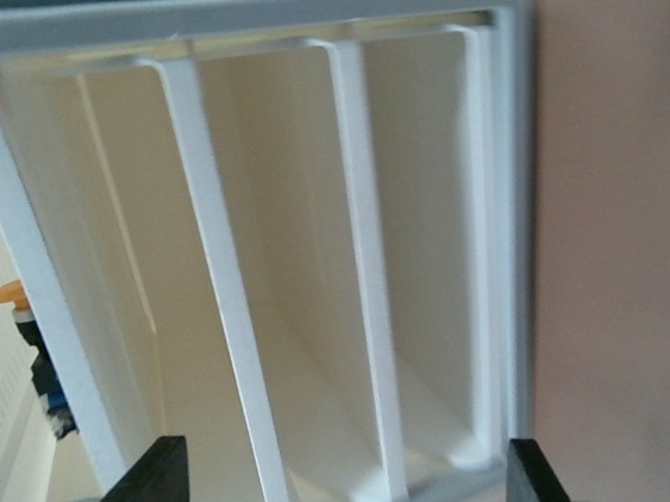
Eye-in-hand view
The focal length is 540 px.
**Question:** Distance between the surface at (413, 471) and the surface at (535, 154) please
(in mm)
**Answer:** approx. 196 millimeters

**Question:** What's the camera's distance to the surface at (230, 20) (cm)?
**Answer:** approx. 19.5 centimeters

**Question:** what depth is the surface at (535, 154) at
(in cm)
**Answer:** approx. 26.1 centimeters

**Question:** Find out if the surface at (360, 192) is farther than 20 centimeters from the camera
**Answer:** yes

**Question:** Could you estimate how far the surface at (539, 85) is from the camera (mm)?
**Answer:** approx. 249 millimeters

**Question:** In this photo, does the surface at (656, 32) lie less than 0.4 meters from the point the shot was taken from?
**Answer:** yes

